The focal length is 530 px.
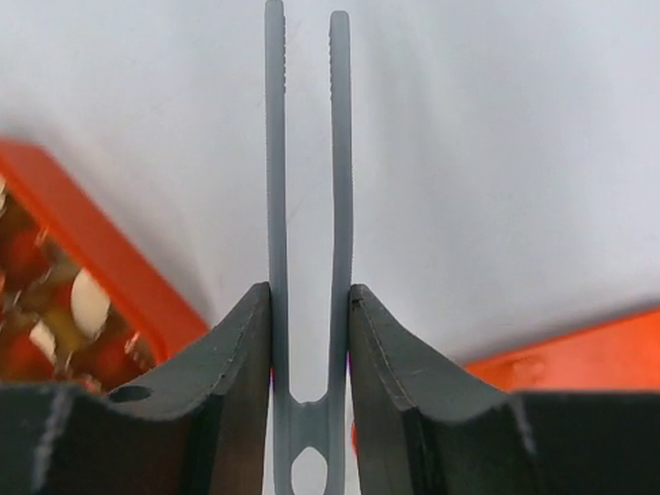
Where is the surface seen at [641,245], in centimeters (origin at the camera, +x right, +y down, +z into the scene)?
(15.3, -0.1, 26.2)

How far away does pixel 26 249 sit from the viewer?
0.937 feet

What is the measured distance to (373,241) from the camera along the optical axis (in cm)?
28.4

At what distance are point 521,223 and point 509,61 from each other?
0.084 meters

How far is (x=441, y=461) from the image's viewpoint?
50 mm

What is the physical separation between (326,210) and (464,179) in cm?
7.4

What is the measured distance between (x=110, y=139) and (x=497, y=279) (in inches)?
9.18

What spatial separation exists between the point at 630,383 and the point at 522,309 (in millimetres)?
61

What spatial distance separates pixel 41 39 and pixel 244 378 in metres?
0.318

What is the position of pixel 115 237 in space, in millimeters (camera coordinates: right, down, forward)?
(-121, -6, 295)

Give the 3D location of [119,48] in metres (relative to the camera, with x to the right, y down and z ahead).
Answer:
(-0.125, -0.119, 0.307)

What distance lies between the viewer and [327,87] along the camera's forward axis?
287 millimetres

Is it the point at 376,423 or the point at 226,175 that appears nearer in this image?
the point at 376,423

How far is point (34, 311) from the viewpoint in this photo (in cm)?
28.7

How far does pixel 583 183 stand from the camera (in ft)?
0.874

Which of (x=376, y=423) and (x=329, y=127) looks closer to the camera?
(x=376, y=423)

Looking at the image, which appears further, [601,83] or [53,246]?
[53,246]

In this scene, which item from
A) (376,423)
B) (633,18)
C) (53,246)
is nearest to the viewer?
(376,423)

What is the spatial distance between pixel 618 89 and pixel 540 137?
0.044 metres

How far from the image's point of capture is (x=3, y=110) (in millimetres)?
320

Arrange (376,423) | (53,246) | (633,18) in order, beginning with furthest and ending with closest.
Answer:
(53,246)
(633,18)
(376,423)

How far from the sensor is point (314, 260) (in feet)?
0.950

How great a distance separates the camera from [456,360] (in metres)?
0.278
